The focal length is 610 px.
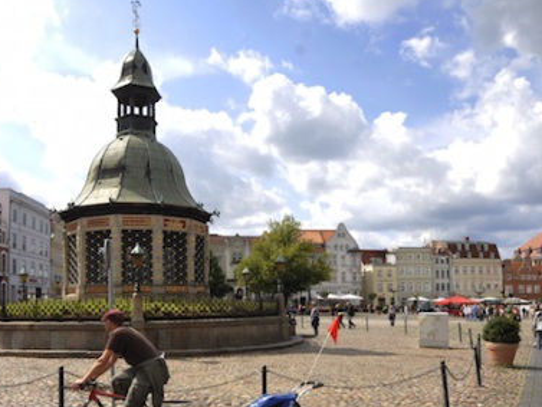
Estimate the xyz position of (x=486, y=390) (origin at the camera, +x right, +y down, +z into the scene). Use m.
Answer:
(4.28, 3.78, 12.87)

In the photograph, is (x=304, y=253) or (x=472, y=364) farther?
(x=304, y=253)

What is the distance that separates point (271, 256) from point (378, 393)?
5310 centimetres

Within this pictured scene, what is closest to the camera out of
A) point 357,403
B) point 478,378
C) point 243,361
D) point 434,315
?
point 357,403

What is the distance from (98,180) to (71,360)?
42.8 feet

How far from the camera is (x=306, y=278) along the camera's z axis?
63530mm

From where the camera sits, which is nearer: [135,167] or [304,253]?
[135,167]

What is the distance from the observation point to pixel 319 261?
223 ft

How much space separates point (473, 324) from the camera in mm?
49293

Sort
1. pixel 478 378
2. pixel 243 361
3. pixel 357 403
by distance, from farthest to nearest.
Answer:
pixel 243 361 > pixel 478 378 > pixel 357 403

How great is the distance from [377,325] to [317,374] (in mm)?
31658

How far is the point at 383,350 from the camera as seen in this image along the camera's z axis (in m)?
23.0

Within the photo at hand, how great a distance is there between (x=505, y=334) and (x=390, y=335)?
15716 mm

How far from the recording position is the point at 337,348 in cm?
2311

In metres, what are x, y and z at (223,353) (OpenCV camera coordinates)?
(-1.51, 4.71, 18.94)

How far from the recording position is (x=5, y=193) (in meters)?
64.9

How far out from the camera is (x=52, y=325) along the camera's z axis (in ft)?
57.9

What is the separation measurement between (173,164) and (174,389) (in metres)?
18.9

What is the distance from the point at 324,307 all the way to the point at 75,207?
48.9 meters

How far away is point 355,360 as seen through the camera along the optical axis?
1852cm

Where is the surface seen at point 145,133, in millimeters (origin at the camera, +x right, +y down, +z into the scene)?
(-6318, -3550, 30140)

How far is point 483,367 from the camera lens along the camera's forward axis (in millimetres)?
17093

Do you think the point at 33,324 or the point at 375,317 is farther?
the point at 375,317
